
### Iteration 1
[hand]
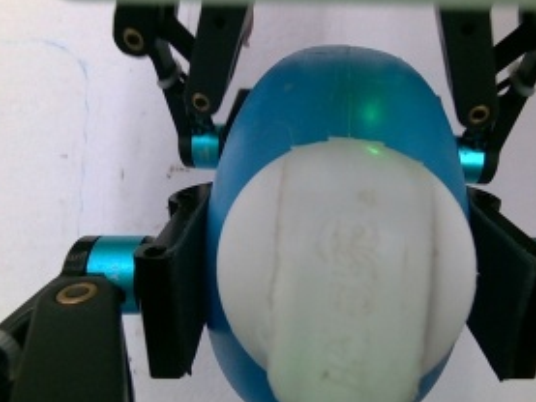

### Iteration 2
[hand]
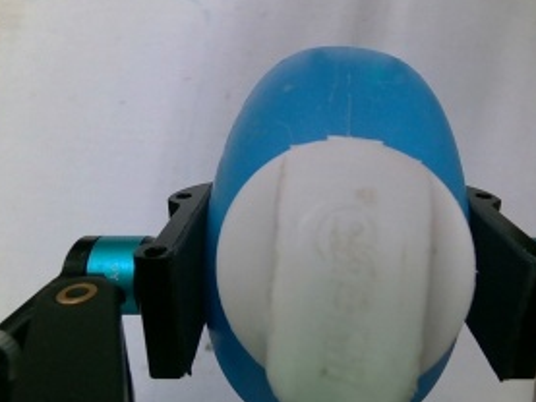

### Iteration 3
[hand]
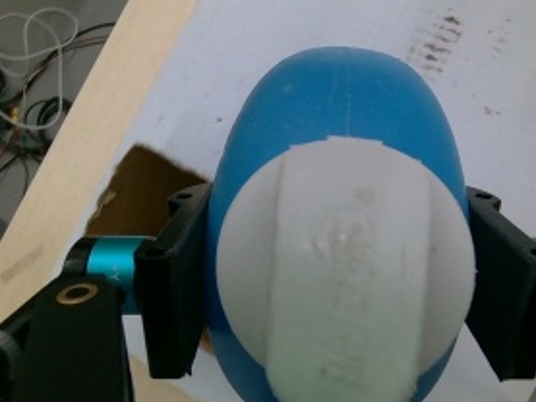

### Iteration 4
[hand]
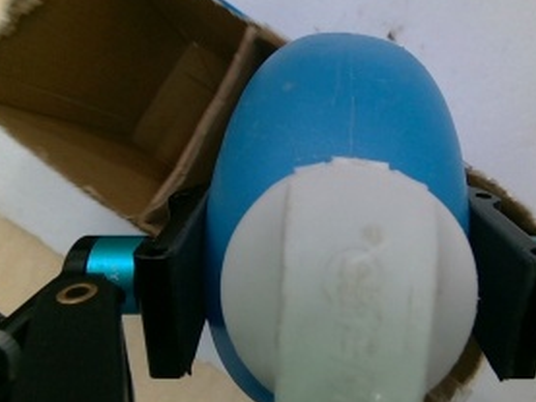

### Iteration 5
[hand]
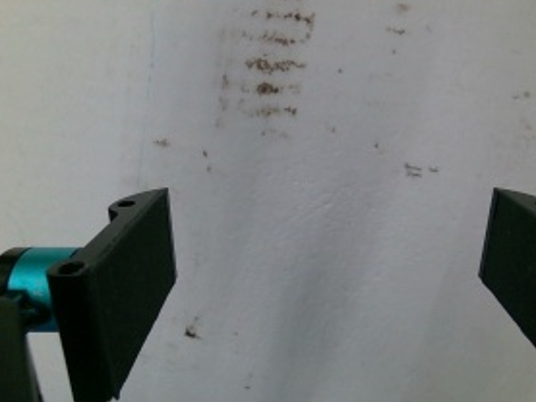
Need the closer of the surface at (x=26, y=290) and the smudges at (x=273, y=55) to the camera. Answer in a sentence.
The surface at (x=26, y=290) and the smudges at (x=273, y=55) differ in depth, and the closer of them is the surface at (x=26, y=290).
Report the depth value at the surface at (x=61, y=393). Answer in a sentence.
The surface at (x=61, y=393) has a depth from the camera of 24.9 cm.
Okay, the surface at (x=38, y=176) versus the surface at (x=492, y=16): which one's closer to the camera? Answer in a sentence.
When the surface at (x=38, y=176) and the surface at (x=492, y=16) are compared by distance to the camera, the closer is the surface at (x=492, y=16).
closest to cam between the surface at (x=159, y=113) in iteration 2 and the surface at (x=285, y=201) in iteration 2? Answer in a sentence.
Comparing how far the surface at (x=159, y=113) in iteration 2 and the surface at (x=285, y=201) in iteration 2 are from the camera, the nearer is the surface at (x=285, y=201) in iteration 2.
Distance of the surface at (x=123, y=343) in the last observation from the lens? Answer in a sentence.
Along the camera's viewing axis, the surface at (x=123, y=343) in the last observation is 8.0 cm out.
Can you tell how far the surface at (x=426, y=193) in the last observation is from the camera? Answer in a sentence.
The depth of the surface at (x=426, y=193) in the last observation is 19.8 cm.
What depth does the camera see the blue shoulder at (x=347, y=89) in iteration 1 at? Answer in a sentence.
The depth of the blue shoulder at (x=347, y=89) in iteration 1 is 7.7 cm.
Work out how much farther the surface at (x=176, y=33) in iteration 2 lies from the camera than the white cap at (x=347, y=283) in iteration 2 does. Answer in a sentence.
Measured from the camera, the surface at (x=176, y=33) in iteration 2 sits behind the white cap at (x=347, y=283) in iteration 2 by 32.7 cm.
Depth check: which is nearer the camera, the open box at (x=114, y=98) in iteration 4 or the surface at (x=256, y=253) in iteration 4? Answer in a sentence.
Between the open box at (x=114, y=98) in iteration 4 and the surface at (x=256, y=253) in iteration 4, the one closer to the camera is the surface at (x=256, y=253) in iteration 4.
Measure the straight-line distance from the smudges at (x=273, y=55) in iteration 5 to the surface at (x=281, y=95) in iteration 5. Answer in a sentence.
The distance separating the smudges at (x=273, y=55) in iteration 5 and the surface at (x=281, y=95) in iteration 5 is roughly 2.0 cm.
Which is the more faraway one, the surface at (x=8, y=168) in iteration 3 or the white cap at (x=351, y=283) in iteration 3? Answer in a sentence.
Between the surface at (x=8, y=168) in iteration 3 and the white cap at (x=351, y=283) in iteration 3, the greater distance from the camera belongs to the surface at (x=8, y=168) in iteration 3.
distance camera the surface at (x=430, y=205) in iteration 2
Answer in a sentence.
The range from the camera to the surface at (x=430, y=205) in iteration 2 is 6.4 cm.
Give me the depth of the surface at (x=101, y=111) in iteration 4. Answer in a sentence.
The distance between the lens and the surface at (x=101, y=111) in iteration 4 is 28.5 cm.
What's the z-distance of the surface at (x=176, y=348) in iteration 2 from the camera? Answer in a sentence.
Measured from the camera, the surface at (x=176, y=348) in iteration 2 is 8.1 cm away.
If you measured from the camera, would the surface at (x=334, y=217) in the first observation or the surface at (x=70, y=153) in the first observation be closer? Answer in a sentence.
Of the surface at (x=334, y=217) in the first observation and the surface at (x=70, y=153) in the first observation, the camera is closer to the surface at (x=334, y=217) in the first observation.
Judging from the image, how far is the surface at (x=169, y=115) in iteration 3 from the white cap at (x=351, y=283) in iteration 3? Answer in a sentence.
distance from the surface at (x=169, y=115) in iteration 3 to the white cap at (x=351, y=283) in iteration 3 is roughly 45.8 cm
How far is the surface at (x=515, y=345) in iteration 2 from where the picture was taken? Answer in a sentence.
Measured from the camera, the surface at (x=515, y=345) in iteration 2 is 7.7 cm away.
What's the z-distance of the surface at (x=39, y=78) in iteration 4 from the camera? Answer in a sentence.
The z-distance from the camera to the surface at (x=39, y=78) in iteration 4 is 22.2 cm.
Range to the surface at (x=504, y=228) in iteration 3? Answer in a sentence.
The distance from the camera to the surface at (x=504, y=228) in iteration 3 is 8.2 cm.
